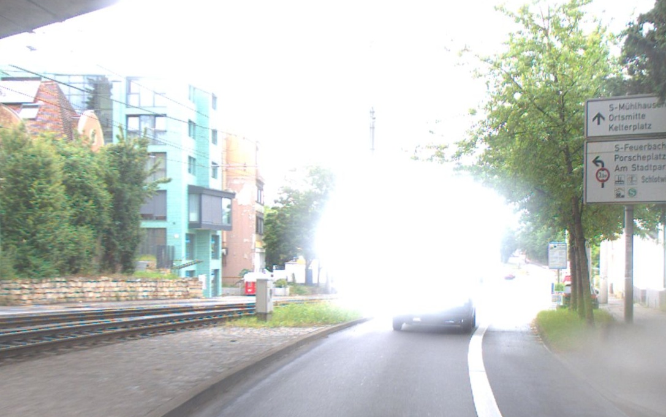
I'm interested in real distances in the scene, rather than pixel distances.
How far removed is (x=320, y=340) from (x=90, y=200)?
1411 inches

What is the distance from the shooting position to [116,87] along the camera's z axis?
3144 inches

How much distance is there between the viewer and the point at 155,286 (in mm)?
62298

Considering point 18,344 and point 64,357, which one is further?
point 18,344

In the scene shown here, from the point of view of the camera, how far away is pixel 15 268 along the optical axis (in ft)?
156

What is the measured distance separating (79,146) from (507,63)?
37.1 meters

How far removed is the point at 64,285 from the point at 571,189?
33265 mm

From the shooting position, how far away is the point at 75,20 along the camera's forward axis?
2062 cm

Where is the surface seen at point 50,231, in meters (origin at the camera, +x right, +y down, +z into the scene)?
(-14.09, 1.10, 49.42)

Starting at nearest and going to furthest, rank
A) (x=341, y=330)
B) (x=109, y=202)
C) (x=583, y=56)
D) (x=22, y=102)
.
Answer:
(x=341, y=330) < (x=583, y=56) < (x=109, y=202) < (x=22, y=102)

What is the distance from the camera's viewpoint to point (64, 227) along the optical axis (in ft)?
166

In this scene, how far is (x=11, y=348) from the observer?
15.9m

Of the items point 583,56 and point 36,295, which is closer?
point 583,56

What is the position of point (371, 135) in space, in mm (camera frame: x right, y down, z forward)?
(1603, -2887, 41486)

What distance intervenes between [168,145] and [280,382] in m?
68.4

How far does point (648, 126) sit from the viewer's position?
792 inches

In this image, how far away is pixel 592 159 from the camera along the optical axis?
811 inches

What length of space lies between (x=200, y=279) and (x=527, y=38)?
4660 centimetres

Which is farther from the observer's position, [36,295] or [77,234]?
[77,234]

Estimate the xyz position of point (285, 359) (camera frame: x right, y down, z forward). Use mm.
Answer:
(-759, 2283, 15700)

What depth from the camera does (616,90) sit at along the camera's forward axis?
21791mm

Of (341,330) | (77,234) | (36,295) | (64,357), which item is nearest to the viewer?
(64,357)

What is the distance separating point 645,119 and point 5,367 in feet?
43.4
